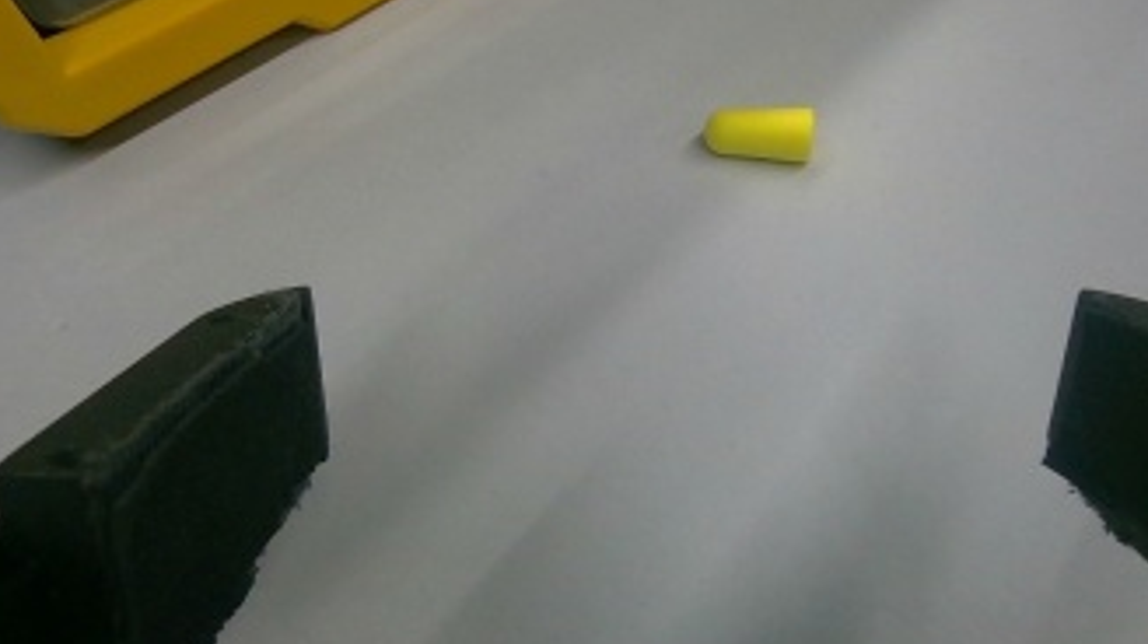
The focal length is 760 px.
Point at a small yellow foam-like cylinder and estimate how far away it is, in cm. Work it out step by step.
Pixel: (750, 134)
Edge pixels: (705, 136), (813, 136)
Size in pixels = 813 - 705 = 108 px
True size ≈ 2.5 cm
Depth = focal length · true size / size in pixels = 760 · 2.5 / 108 = 17.6 cm
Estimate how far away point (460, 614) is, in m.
0.124
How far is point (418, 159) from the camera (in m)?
0.185
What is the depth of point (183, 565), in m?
0.062
